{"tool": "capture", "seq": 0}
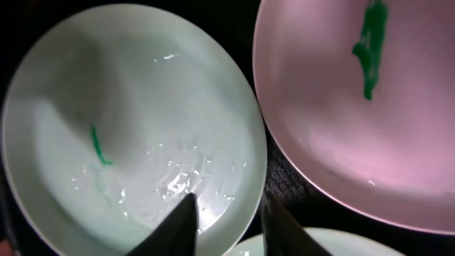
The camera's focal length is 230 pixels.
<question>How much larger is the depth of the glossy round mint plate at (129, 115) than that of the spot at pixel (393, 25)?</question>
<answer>4.0 centimeters.</answer>
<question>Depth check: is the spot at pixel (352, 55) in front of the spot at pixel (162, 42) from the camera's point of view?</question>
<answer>Yes.</answer>
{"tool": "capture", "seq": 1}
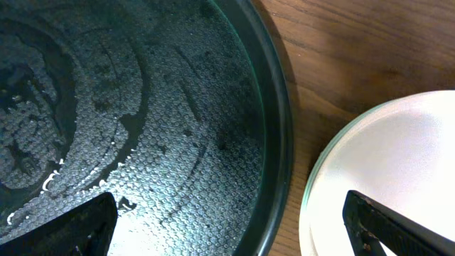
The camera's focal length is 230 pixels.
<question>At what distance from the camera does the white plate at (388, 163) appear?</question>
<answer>17.6 centimeters.</answer>
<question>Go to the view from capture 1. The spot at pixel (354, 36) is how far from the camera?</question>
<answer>18.6 centimeters.</answer>
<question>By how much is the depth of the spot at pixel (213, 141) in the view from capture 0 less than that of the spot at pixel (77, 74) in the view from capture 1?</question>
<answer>2.7 centimeters.</answer>
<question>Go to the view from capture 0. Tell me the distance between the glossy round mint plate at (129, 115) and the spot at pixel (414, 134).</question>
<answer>18.2 centimeters.</answer>
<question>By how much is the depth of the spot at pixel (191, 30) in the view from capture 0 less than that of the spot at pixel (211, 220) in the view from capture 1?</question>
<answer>3.8 centimeters.</answer>
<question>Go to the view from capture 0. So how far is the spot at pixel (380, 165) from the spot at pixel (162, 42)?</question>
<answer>16.0 centimeters.</answer>
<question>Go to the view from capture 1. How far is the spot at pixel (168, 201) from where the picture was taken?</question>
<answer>17.9 centimeters.</answer>
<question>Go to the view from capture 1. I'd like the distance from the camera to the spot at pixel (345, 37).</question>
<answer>18.6 centimeters.</answer>
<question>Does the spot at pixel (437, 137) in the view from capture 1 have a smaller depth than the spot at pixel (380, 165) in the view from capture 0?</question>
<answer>No.</answer>
